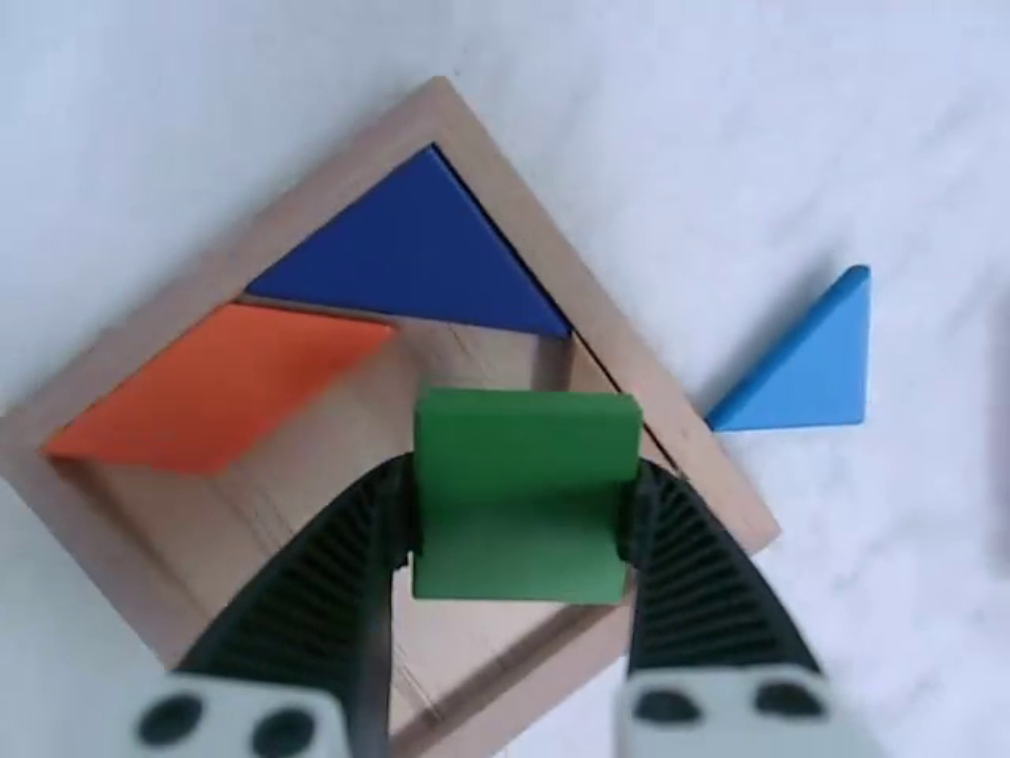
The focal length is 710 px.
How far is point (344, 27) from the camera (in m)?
0.16
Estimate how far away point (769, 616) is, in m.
0.09
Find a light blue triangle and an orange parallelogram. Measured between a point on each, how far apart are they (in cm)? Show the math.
Light blue triangle: pixel (805, 363), depth: about 15.7 cm
Orange parallelogram: pixel (213, 387), depth: about 14.7 cm
Gap across the image: about 12.5 cm
Depth gap = 15.7 - 14.7 = 1.0 cm
Straight-line distance = sqrt(gap across the image^2 + depth gap^2) = sqrt(12.5^2 + 1.0^2) = 12.5 cm
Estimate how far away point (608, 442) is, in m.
0.12
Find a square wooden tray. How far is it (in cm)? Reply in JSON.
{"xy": [111, 520], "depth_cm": 14.9}
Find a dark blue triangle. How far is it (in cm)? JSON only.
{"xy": [414, 255], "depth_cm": 14.7}
